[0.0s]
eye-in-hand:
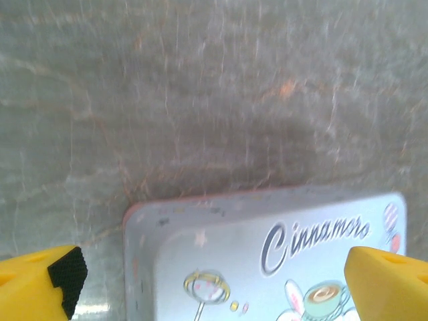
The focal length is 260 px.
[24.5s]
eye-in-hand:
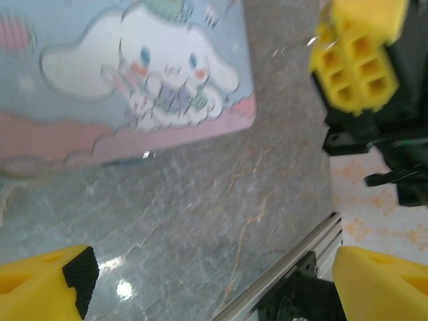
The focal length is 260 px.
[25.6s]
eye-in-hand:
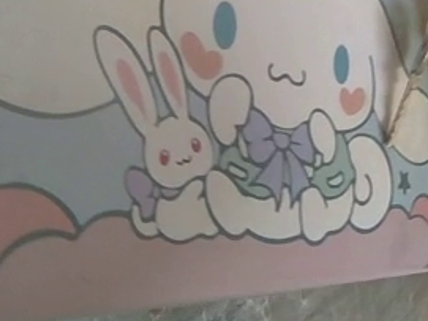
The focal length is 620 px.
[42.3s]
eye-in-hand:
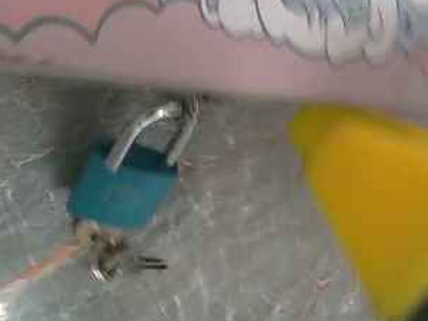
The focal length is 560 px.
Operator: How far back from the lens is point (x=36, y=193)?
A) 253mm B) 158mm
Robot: B) 158mm
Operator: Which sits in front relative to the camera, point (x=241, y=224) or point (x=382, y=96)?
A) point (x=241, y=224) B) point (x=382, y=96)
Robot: B) point (x=382, y=96)
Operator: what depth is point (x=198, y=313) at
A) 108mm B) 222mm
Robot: B) 222mm
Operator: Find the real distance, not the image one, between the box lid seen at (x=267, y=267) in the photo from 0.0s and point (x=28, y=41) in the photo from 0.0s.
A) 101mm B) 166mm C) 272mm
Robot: B) 166mm
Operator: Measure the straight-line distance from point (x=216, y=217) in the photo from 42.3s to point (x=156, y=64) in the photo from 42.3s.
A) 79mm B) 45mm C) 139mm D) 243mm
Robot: C) 139mm
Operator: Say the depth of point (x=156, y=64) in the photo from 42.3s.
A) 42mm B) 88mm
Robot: B) 88mm
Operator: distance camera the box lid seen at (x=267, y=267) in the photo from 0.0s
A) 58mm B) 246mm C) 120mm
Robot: C) 120mm
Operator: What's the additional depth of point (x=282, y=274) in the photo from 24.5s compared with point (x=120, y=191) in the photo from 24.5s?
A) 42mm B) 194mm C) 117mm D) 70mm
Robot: B) 194mm
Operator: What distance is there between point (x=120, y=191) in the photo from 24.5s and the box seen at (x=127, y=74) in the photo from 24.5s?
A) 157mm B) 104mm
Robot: B) 104mm
